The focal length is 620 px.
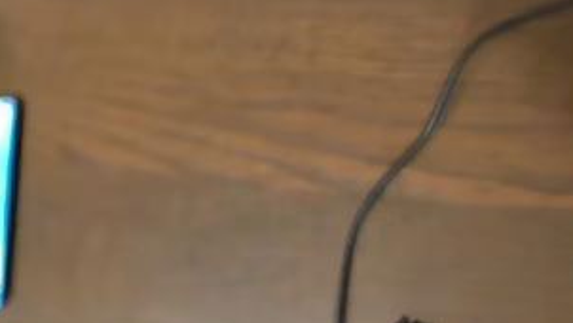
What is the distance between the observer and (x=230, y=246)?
0.40 meters

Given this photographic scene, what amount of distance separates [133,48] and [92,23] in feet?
0.14

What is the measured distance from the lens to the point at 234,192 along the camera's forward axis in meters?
0.41

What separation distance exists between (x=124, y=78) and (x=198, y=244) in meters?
0.14

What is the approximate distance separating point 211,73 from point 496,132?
0.19 meters

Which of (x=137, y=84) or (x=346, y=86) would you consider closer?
(x=346, y=86)

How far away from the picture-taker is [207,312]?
39.0 centimetres

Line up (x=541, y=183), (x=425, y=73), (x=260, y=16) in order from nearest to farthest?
(x=541, y=183), (x=425, y=73), (x=260, y=16)

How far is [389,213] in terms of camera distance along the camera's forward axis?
15.09 inches

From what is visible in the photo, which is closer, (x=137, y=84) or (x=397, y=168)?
(x=397, y=168)

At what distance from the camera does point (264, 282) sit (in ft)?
1.27

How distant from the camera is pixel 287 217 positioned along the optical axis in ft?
1.29

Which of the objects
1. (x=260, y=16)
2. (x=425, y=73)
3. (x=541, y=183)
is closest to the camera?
(x=541, y=183)

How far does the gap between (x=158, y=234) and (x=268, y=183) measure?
0.08 meters

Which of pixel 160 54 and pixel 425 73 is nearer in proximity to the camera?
pixel 425 73

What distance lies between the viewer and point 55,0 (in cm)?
47.0

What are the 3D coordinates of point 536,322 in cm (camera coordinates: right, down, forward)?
(13.4, 8.8, 35.5)

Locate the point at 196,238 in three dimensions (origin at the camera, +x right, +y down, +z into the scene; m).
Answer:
(-0.060, 0.051, 0.403)

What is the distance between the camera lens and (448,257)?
1.219ft

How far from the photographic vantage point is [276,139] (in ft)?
1.34

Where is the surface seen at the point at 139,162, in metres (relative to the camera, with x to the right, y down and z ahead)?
(-0.104, 0.001, 0.423)

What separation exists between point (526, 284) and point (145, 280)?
0.23m

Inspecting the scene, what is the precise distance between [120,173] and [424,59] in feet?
0.71
